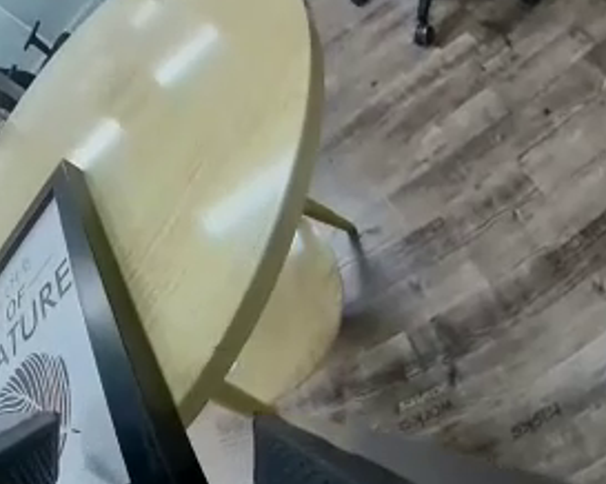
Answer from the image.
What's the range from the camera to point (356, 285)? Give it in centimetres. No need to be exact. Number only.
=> 84
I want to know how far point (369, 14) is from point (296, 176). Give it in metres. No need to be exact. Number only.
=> 1.34
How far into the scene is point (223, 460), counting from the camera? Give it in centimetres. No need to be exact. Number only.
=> 75
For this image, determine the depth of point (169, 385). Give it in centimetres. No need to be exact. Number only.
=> 9
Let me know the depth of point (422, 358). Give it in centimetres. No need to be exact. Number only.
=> 72
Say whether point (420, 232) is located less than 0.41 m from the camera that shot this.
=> No
